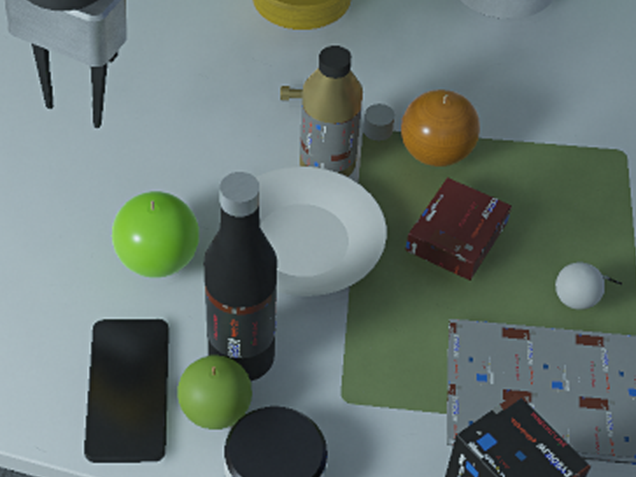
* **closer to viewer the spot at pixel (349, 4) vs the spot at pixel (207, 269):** the spot at pixel (207, 269)
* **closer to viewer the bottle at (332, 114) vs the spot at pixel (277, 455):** the spot at pixel (277, 455)
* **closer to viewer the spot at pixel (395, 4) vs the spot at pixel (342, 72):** the spot at pixel (342, 72)
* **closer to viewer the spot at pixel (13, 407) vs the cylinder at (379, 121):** the spot at pixel (13, 407)
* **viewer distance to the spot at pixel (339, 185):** 122cm
